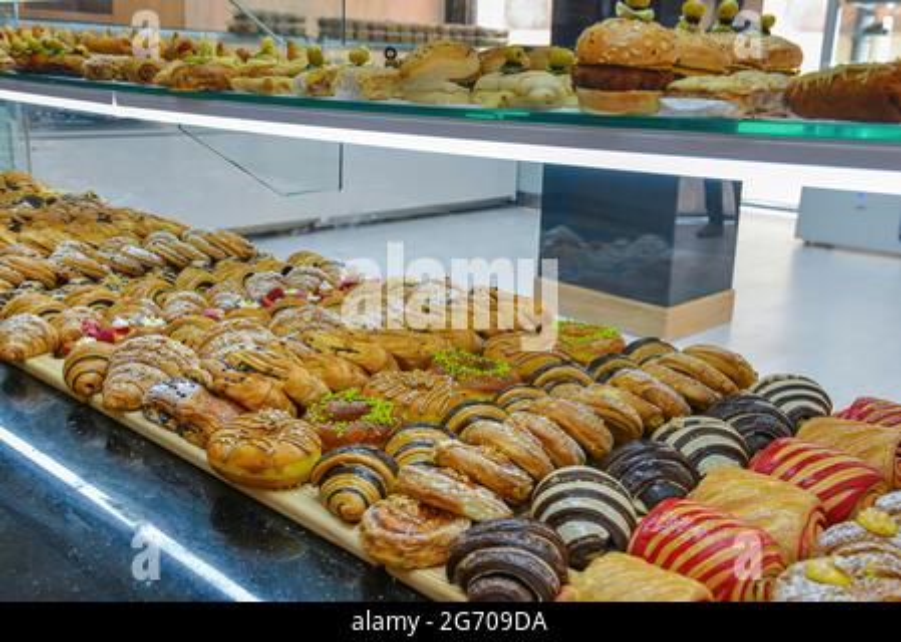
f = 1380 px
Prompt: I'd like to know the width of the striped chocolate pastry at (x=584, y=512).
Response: approx. 8.5 centimeters

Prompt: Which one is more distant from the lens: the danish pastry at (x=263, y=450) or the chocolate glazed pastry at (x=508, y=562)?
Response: the danish pastry

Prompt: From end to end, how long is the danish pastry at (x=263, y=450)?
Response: approx. 10.0 centimeters

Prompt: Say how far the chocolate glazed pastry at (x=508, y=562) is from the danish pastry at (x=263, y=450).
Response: approx. 27.8 centimeters

